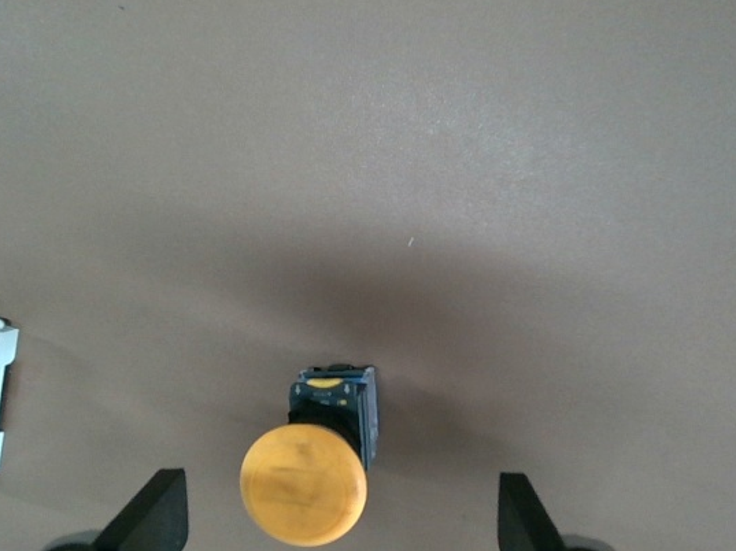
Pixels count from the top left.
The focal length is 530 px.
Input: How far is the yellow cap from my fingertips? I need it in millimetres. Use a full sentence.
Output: The distance separating the yellow cap from the fingertips is 19 millimetres.
